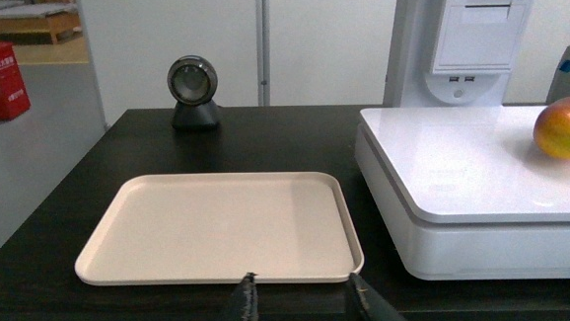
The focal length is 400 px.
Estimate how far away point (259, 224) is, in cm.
48.5
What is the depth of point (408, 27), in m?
0.606
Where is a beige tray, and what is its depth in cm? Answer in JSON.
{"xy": [213, 228], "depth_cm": 48.1}
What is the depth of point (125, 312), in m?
0.375
